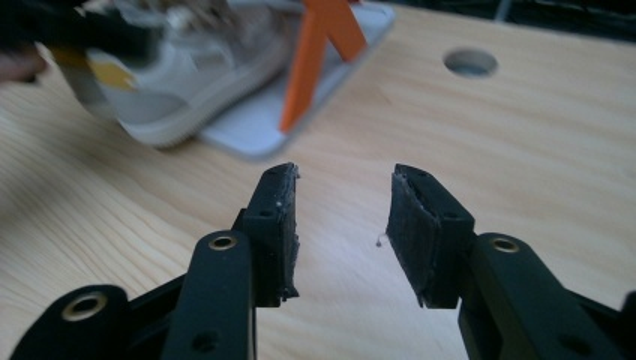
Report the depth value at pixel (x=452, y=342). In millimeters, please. Close to 168 millimeters.
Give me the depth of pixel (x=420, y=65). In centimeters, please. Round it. 32 centimeters.
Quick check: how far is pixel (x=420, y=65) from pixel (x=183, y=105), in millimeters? That's roughly 222 millimeters.
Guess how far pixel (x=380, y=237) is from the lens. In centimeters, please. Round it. It's roughly 21 centimeters from the lens.
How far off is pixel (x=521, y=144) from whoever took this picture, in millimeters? Maybe 245 millimeters.
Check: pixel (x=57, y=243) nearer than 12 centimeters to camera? Nope.
